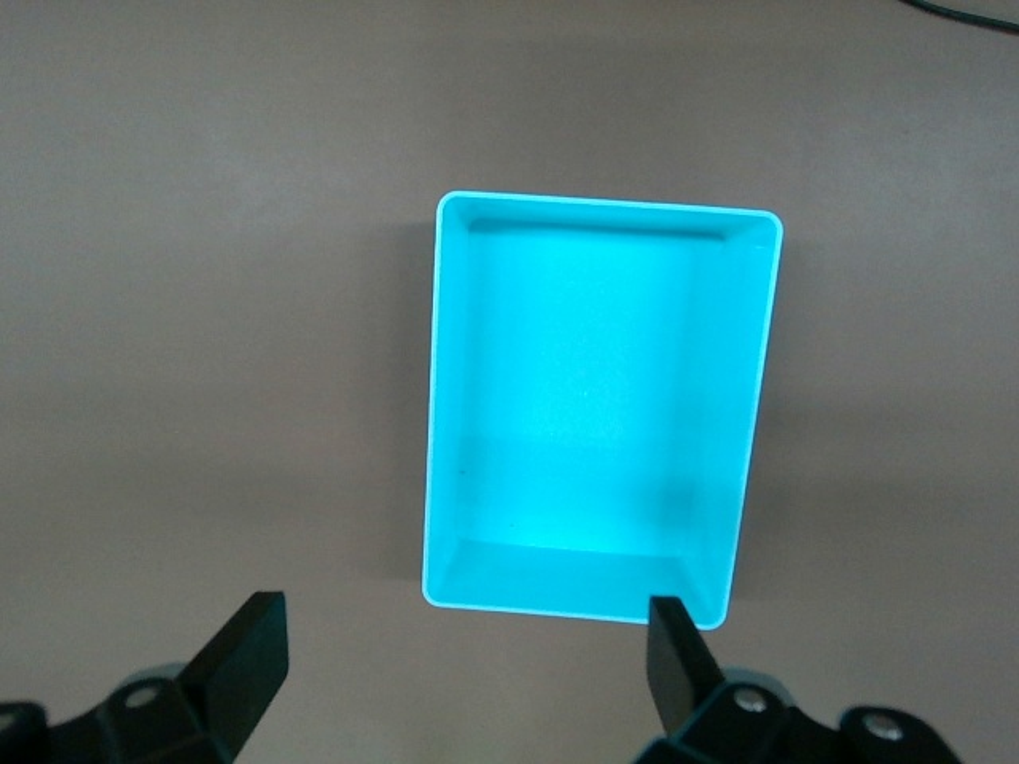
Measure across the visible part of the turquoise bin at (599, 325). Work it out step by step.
Actual span ≈ 24.1 cm
Edge pixels: (431, 396), (753, 421)
Span in the image = √((753 − 431)² + (421 − 396)²) = 323 px
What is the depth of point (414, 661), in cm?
61.4
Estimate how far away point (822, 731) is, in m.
0.104
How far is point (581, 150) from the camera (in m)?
0.517
